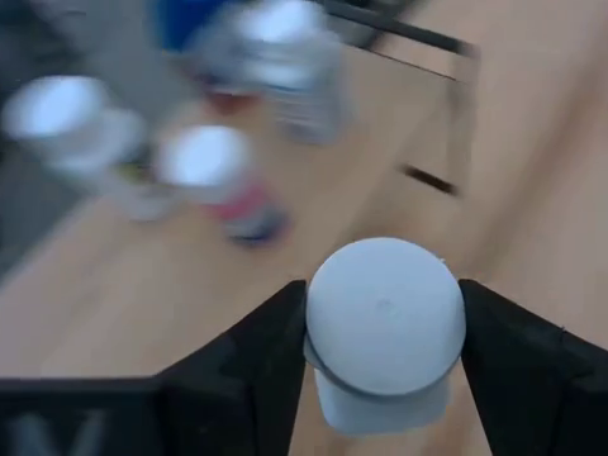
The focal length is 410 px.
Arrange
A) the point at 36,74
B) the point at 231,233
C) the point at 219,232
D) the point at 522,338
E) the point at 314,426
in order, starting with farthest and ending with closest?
the point at 36,74 → the point at 314,426 → the point at 219,232 → the point at 231,233 → the point at 522,338

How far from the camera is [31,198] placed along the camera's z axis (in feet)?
6.015

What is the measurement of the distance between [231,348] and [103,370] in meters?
0.233

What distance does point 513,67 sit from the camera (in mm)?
466

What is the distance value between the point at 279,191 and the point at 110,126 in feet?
0.351

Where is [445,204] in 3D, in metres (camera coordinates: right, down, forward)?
(0.144, -0.024, 0.407)

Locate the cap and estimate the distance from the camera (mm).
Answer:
[385, 314], 95 mm

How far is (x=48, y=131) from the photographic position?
9.27 inches

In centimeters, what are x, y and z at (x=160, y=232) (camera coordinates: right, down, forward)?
(-10.0, 0.3, 30.0)

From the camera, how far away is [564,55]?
45.4 cm

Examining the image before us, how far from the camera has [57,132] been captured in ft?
0.768

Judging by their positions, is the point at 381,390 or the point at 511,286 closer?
the point at 381,390

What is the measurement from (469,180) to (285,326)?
0.383 meters

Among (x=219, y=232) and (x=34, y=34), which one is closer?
(x=219, y=232)

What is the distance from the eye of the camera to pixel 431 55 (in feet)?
1.669

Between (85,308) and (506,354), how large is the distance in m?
0.285

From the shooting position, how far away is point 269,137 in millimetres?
310

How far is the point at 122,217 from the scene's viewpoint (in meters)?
0.317
